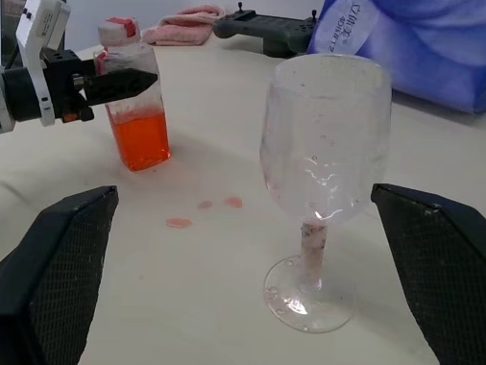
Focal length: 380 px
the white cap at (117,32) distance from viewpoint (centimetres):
37.9
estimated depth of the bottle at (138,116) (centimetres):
41.5
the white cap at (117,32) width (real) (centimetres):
4.0
